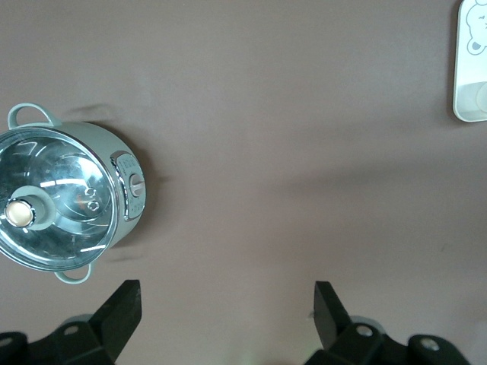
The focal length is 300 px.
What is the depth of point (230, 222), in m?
0.611
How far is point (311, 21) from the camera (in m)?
0.522
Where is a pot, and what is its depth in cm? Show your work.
Pixel: (73, 185)
Endpoints: (34, 268), (90, 124)
Apparent size = sqrt((90 - 34)**2 + (268 - 124)**2) = 155 px
Physical size ~ 26.5 cm
Depth = focal length * physical size / apparent size = 300 * 26.5 / 155 = 51.3 cm
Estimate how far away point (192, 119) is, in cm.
56.7
